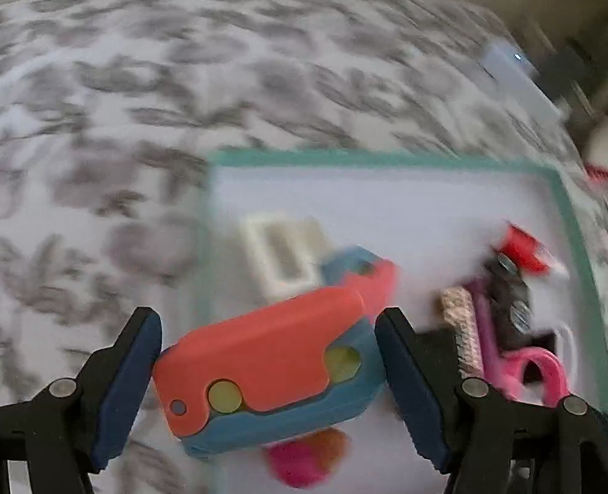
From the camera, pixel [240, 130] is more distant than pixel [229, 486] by 9 cm.
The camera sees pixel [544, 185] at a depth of 29 cm.
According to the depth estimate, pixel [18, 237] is 21 cm from the camera.
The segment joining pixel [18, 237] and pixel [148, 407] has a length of 15 cm.
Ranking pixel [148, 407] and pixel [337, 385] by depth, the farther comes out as pixel [148, 407].
